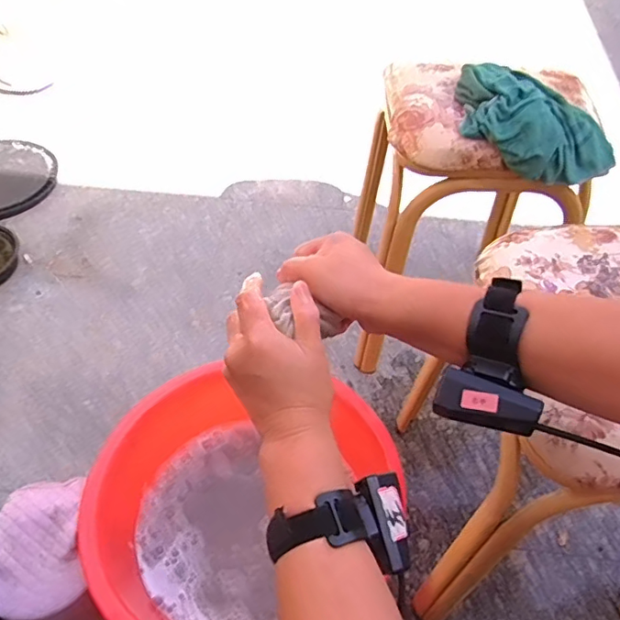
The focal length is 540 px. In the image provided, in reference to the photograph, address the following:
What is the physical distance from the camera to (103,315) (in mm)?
1171

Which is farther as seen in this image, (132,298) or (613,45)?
(613,45)

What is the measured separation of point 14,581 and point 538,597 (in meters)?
0.76

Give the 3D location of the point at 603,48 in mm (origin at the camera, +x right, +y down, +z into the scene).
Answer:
(1037, -922, 1876)

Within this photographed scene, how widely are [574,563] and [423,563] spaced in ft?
0.82

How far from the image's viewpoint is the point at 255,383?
40.2 centimetres

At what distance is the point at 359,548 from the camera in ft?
1.15

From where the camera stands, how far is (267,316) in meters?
0.41

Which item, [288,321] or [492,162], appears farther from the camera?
[492,162]

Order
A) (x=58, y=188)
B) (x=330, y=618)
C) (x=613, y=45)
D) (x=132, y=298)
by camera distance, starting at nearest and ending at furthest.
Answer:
(x=330, y=618), (x=132, y=298), (x=58, y=188), (x=613, y=45)

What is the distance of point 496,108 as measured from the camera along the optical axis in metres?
0.69

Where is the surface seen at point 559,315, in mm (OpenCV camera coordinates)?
(162, 4, 342)

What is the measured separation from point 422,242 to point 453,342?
3.135 feet

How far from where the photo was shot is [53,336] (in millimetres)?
1134

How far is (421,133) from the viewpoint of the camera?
2.395 ft

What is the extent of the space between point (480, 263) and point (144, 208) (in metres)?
1.01

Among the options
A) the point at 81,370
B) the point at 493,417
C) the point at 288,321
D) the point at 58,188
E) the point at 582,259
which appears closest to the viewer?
the point at 493,417

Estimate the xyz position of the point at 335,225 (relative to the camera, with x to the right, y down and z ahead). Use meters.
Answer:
(0.066, -0.211, 1.352)

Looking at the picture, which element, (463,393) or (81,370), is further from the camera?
(81,370)

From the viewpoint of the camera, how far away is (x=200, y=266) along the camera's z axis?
4.091 ft

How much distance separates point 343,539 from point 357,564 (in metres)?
0.02

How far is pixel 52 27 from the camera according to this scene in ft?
6.74

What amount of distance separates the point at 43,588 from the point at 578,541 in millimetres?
813
